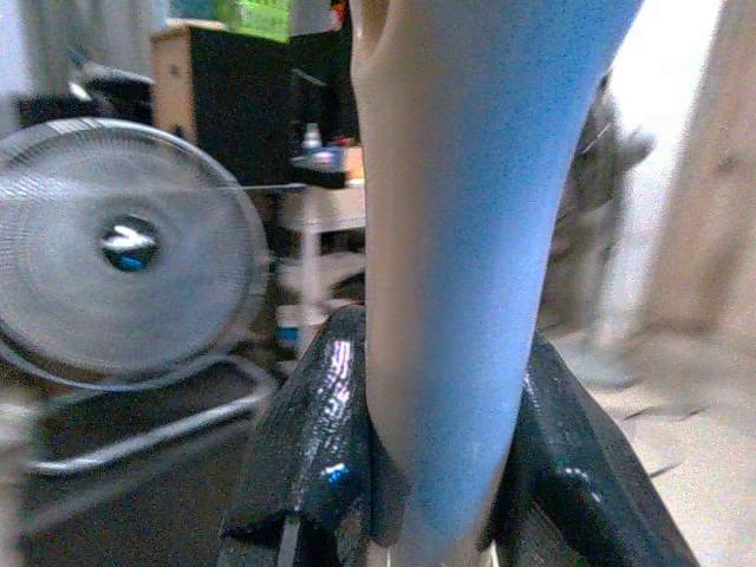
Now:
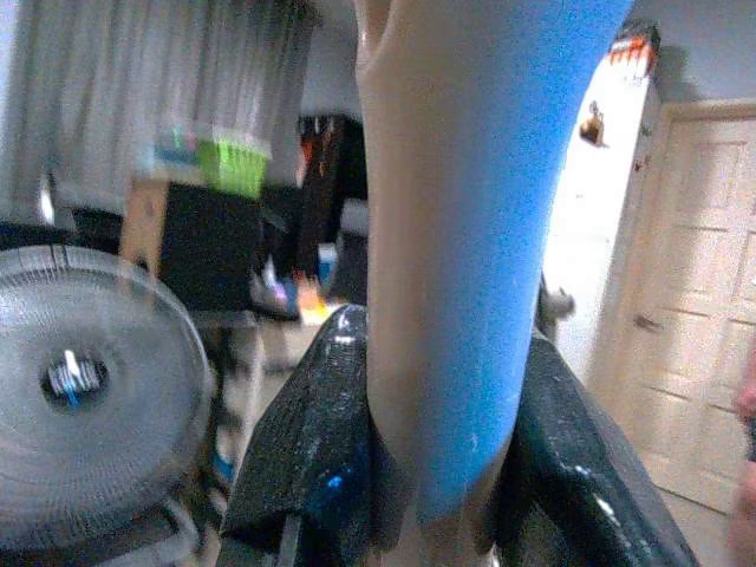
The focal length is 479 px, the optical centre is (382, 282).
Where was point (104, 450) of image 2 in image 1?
[168, 309]
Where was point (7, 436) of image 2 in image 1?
[75, 297]
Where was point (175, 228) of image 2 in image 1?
[202, 83]
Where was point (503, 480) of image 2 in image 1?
on the gripper
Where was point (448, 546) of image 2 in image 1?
on the gripper
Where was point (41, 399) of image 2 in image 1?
[98, 262]
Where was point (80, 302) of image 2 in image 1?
[117, 164]
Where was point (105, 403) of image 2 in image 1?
[160, 264]
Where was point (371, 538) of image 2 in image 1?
on the gripper
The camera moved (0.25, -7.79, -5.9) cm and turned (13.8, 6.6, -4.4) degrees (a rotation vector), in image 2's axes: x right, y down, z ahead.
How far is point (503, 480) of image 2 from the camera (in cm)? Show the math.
In image 1: it moves with the camera, so can't triangulate
Depth by eye ~ 7.3 cm
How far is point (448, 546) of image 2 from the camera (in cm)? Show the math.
In image 1: it moves with the camera, so can't triangulate
Depth by eye ~ 6.8 cm
